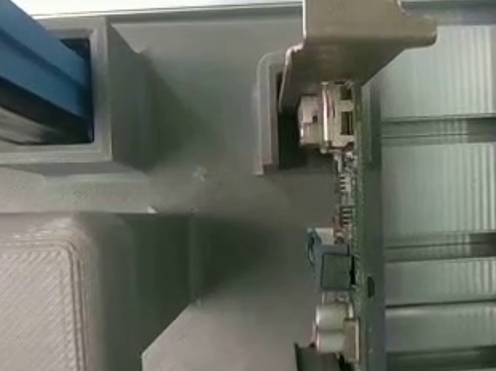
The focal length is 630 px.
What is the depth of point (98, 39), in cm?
16.5
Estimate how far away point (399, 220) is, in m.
0.217
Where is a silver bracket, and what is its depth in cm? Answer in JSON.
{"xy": [358, 29], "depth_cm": 8.8}
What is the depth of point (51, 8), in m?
0.207
